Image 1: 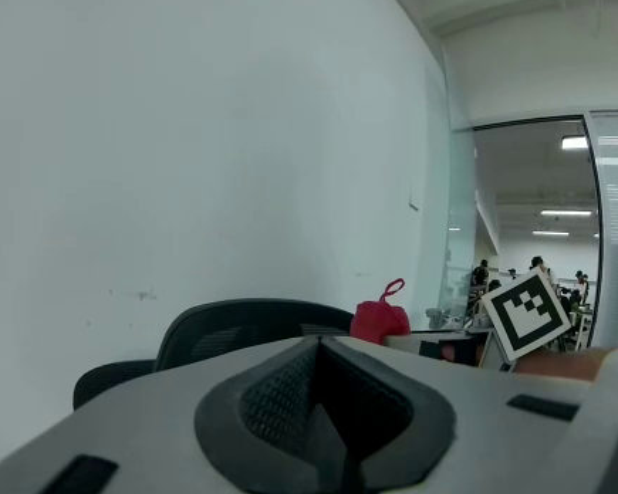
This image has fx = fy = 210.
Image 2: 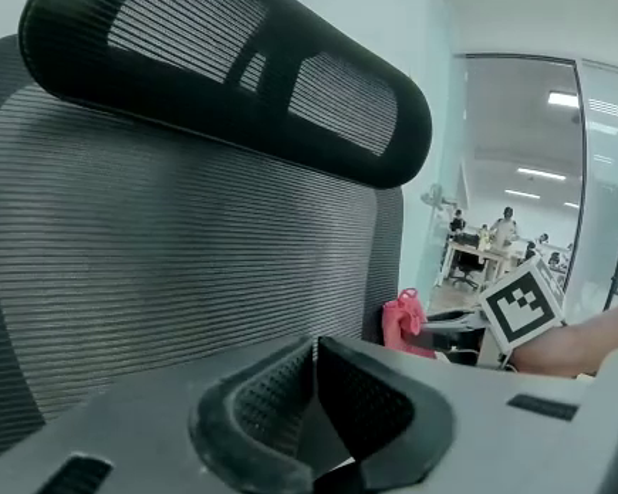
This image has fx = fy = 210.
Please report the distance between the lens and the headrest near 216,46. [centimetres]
10.2cm or so.

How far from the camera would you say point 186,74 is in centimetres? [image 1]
It's 26.1cm away.

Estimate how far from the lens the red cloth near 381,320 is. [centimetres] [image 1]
Roughly 24.4cm.

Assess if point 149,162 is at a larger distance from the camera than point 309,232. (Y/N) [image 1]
N

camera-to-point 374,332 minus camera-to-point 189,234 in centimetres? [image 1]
Something like -6.0cm.

